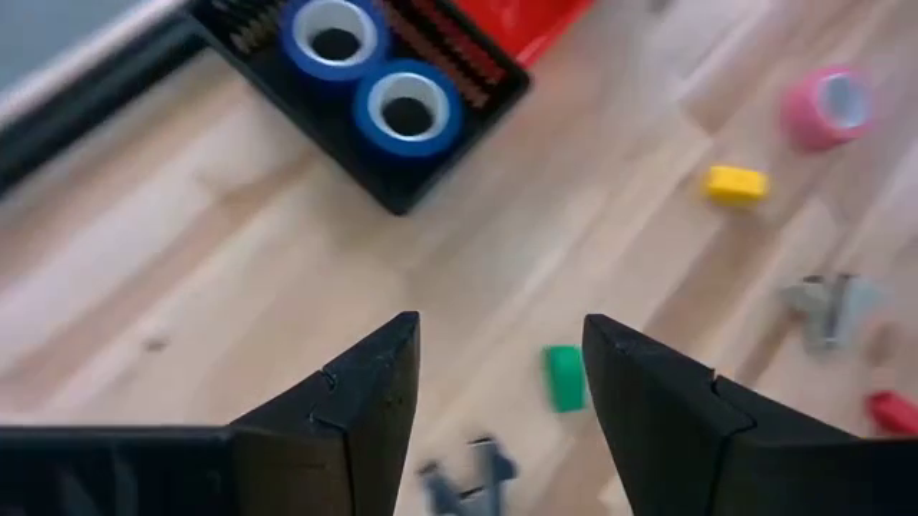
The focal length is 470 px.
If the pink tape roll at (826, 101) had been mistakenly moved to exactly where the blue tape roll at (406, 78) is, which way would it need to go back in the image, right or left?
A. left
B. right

B.

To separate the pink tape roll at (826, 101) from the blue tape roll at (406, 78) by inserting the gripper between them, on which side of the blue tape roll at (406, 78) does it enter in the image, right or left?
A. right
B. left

A.

